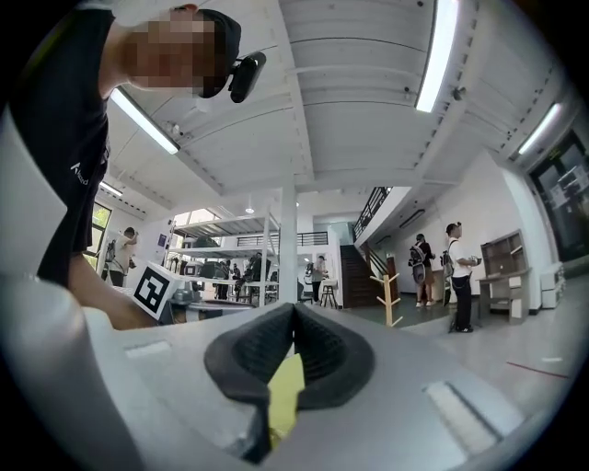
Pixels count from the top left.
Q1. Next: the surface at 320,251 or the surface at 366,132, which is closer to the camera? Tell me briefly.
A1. Should be the surface at 366,132.

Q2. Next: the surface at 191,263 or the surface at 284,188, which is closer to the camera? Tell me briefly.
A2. Should be the surface at 191,263.

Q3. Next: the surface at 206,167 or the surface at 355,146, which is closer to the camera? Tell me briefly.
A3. Should be the surface at 355,146.

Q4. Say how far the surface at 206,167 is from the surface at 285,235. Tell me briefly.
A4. Estimated: 2.02m.

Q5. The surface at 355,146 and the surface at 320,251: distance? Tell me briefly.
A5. Around 5.82m, point to point.

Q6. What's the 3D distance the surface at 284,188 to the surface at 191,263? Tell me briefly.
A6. Straight line: 2.08m.

